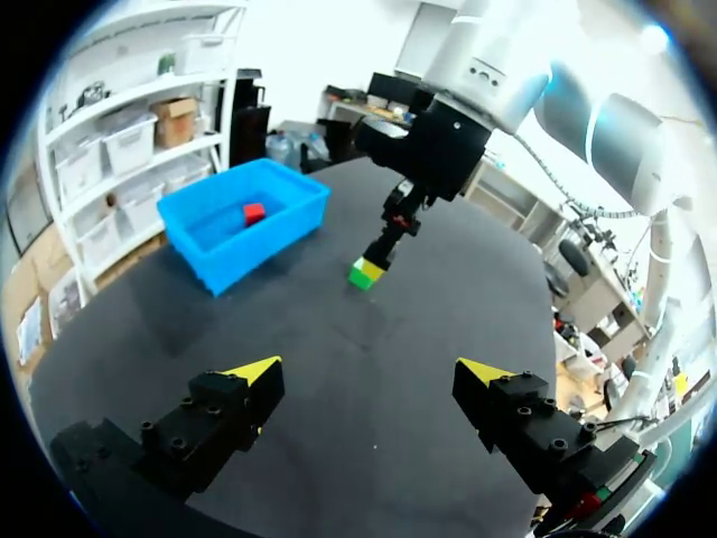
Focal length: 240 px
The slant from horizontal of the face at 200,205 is 86 deg.
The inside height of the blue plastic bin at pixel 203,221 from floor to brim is 2.7 inches.
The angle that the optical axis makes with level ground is 43 deg.
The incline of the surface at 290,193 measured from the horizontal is 89 deg.
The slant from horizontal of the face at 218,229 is 2 deg.
